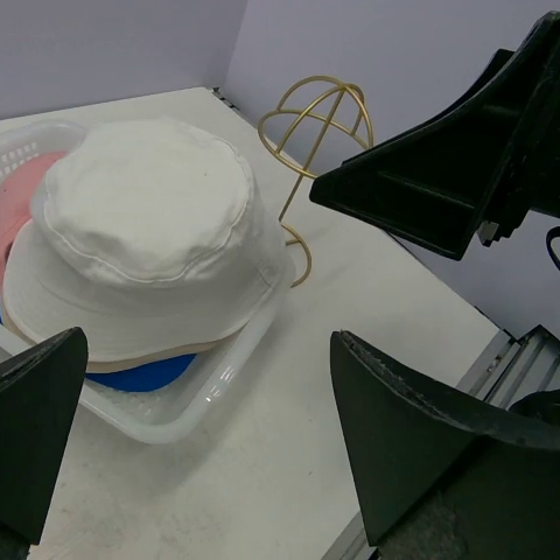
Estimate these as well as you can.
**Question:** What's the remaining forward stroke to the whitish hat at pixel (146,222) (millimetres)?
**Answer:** about 151 millimetres

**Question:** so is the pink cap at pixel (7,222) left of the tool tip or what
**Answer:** yes

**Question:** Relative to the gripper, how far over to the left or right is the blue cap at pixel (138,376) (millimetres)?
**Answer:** left by 81 millimetres

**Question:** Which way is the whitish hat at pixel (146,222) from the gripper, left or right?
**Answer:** left

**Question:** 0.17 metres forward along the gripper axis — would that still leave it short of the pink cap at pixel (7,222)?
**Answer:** yes

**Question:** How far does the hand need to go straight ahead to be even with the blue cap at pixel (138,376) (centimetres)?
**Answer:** about 12.9 centimetres

